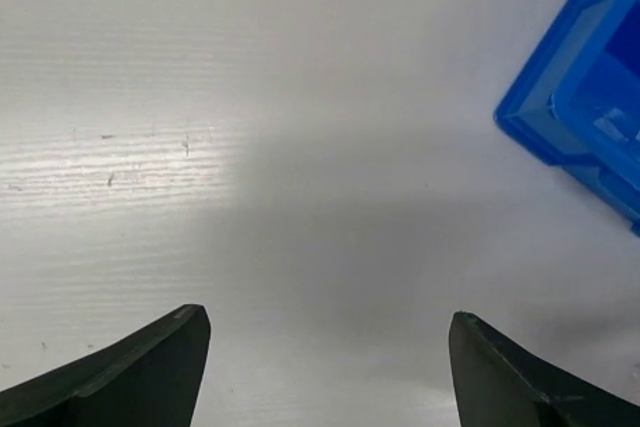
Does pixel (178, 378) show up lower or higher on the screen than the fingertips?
lower

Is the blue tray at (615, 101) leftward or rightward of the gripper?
right

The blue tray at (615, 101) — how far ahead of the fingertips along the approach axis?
~0.239 meters

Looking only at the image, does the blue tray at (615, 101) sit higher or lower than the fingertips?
higher

